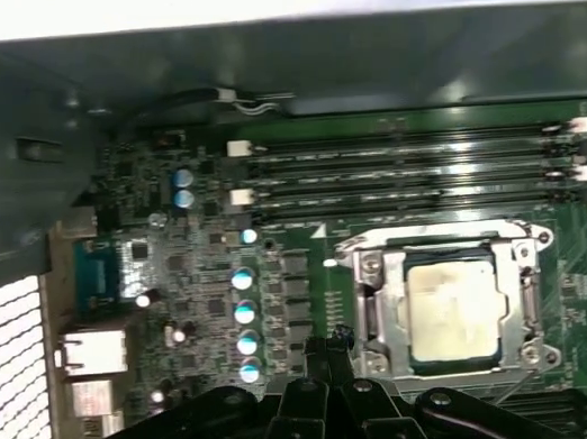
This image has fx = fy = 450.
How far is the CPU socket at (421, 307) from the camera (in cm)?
20.5
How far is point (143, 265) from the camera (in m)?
0.20
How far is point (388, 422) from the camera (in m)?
0.09
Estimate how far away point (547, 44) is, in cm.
11.9
